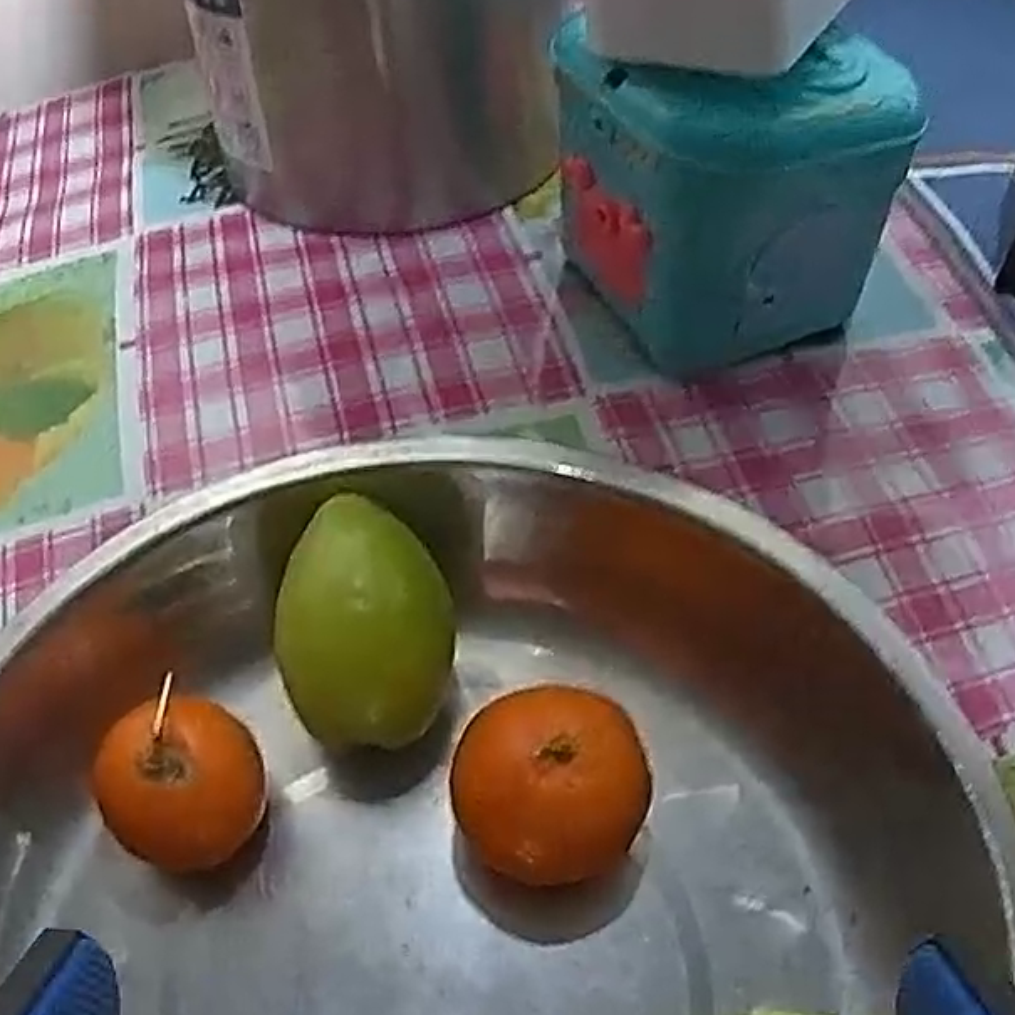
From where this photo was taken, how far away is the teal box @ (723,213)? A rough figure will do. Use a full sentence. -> The distance between the lens and the teal box @ (723,213) is 22 centimeters.
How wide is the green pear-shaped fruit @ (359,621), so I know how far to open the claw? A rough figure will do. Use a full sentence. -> The real-world width of the green pear-shaped fruit @ (359,621) is close to 4 centimeters.
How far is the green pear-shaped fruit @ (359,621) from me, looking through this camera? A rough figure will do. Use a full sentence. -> The depth of the green pear-shaped fruit @ (359,621) is 20 centimeters.
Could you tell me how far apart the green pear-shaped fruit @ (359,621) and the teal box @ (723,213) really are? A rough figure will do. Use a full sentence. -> The direct distance between the green pear-shaped fruit @ (359,621) and the teal box @ (723,213) works out to 13 centimeters.
